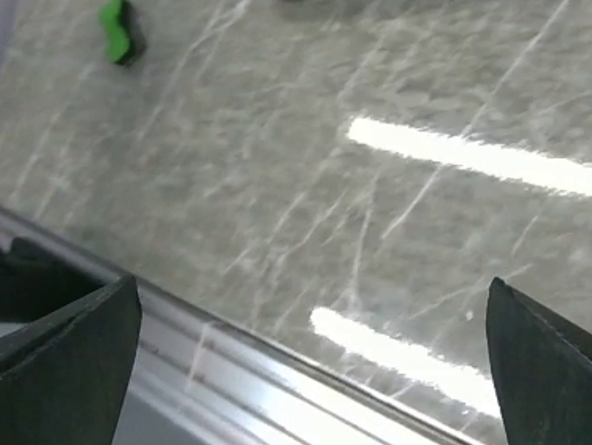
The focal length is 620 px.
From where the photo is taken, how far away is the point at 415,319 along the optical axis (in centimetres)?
42.2

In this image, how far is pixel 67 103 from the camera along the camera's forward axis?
0.70 metres

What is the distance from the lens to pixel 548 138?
386mm

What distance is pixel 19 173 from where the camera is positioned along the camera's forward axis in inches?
29.22

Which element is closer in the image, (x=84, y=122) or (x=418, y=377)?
(x=418, y=377)

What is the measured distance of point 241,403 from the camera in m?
0.50

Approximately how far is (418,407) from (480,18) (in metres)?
0.27

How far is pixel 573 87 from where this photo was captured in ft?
1.25

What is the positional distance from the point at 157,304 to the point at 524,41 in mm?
378

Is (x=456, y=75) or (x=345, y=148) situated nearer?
(x=456, y=75)

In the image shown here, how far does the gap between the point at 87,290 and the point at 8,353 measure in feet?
1.81

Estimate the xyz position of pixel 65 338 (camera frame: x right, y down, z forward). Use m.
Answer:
(-0.040, 0.020, 0.112)

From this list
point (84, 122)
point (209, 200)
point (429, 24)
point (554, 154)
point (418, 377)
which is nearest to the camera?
point (554, 154)

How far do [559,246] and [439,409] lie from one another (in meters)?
0.13

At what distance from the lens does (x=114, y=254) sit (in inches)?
24.35

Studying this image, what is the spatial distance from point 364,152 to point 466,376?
0.18 metres

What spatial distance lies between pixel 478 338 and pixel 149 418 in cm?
31.2

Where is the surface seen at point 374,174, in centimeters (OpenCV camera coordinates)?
(5.8, -3.5, 45.8)

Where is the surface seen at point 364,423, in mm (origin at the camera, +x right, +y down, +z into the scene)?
(48, 141, 433)

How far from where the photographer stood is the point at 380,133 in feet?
1.51

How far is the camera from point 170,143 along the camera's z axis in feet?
1.95

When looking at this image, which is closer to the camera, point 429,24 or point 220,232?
point 429,24

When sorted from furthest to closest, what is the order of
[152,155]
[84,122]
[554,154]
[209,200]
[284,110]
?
[84,122]
[152,155]
[209,200]
[284,110]
[554,154]
